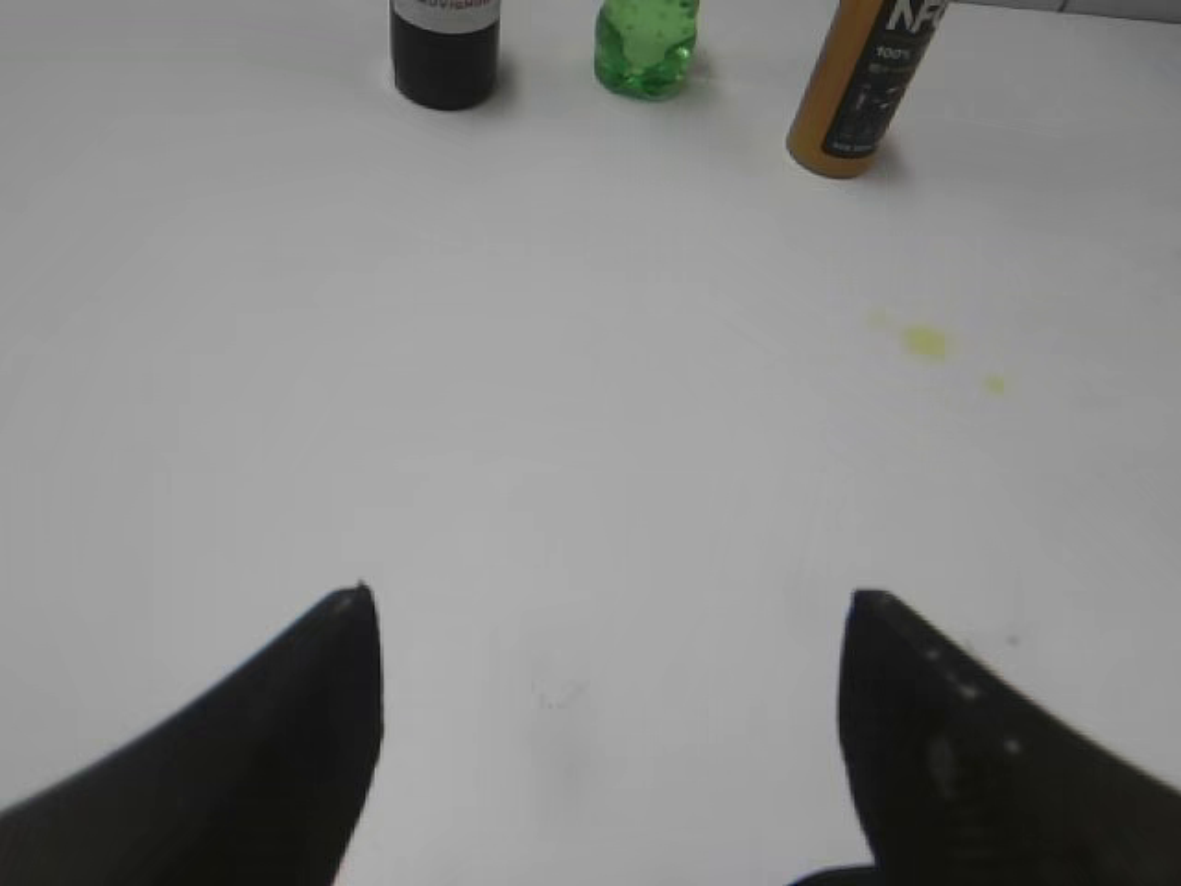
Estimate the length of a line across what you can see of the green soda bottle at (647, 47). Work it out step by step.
True span ≈ 5.4 cm
Edges: (597, 45), (693, 50)
Apparent span = sqrt((693 - 597)^2 + (50 - 45)^2) = 96 px
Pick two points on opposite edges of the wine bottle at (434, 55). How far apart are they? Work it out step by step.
True span ≈ 5.6 cm
Edges: (392, 55), (497, 55)
Apparent span = 497 - 392 = 105 px
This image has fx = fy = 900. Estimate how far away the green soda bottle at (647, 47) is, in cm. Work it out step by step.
Depth = focal length * true span / apparent span = 900 * 5.4 / 96 = 50.6 cm
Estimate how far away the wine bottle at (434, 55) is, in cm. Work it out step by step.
Depth = focal length * true span / apparent span = 900 * 5.6 / 105 = 48.0 cm
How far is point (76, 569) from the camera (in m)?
0.328
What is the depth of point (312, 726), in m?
0.096
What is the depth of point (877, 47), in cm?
43.3
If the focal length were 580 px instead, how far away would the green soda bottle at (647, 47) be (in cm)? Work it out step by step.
Depth = focal length * true span / apparent span = 580 * 5.4 / 96 = 32.6 cm
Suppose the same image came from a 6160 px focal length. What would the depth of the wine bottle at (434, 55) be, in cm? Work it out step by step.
Depth = focal length * true span / apparent span = 6160 * 5.6 / 105 = 328.5 cm
